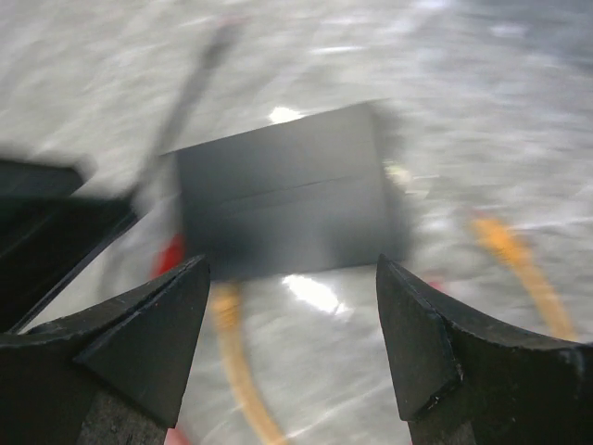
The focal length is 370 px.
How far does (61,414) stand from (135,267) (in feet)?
0.85

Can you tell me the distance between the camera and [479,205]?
22.4 centimetres

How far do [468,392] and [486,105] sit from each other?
8.22 inches

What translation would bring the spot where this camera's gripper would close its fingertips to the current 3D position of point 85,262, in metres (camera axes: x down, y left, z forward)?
(0.000, 0.088, 0.007)

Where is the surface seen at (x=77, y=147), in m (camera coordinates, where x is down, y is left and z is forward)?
(-0.066, 0.206, 0.330)

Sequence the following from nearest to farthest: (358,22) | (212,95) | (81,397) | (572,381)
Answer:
(572,381) < (81,397) < (358,22) < (212,95)

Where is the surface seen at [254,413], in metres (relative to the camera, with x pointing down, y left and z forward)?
(0.142, 0.036, 0.267)

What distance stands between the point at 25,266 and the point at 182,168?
0.14 metres

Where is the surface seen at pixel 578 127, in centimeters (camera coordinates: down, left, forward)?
(-5.4, -15.9, 20.9)

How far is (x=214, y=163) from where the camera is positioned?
25.5 centimetres

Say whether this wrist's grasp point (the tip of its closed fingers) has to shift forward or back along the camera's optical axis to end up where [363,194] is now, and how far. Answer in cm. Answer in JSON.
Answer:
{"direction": "forward", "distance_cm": 7.3}

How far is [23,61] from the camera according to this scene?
1.165 ft

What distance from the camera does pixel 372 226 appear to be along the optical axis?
0.22 m

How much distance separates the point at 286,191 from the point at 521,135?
0.482ft

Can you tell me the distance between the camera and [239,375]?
27.2 centimetres

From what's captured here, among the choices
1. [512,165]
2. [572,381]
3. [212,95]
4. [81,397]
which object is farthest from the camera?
[212,95]

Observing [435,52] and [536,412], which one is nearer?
[536,412]

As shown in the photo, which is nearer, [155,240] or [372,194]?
[372,194]

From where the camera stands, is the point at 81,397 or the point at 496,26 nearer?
the point at 81,397

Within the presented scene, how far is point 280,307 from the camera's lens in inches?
10.36

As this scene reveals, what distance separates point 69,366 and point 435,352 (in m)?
0.07

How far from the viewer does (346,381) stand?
0.25 meters

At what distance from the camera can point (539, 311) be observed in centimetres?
21.2

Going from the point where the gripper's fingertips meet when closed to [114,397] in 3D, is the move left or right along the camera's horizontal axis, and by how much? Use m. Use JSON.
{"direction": "left", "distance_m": 0.035}

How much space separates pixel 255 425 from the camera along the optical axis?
267mm

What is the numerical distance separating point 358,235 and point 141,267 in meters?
0.19

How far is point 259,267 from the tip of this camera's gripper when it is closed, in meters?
0.10
